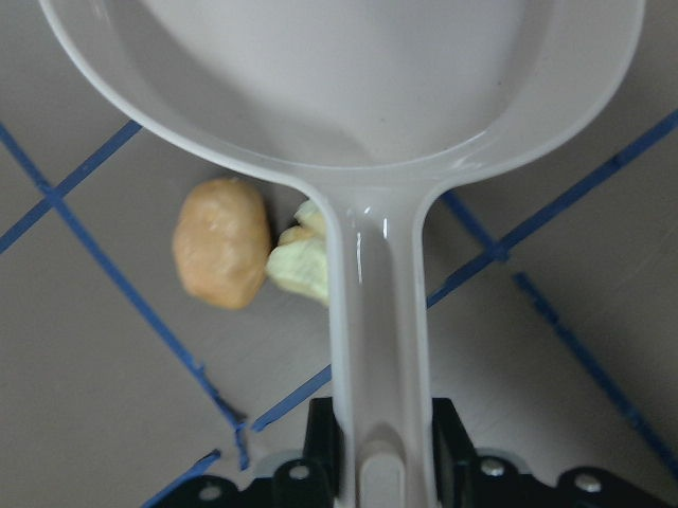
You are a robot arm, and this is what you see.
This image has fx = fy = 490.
estimated depth of the spot at pixel (211, 298): 33.4 centimetres
the spot at pixel (225, 420) z distance from camera: 38.5 centimetres
the spot at pixel (281, 198) z-depth: 36.3 centimetres
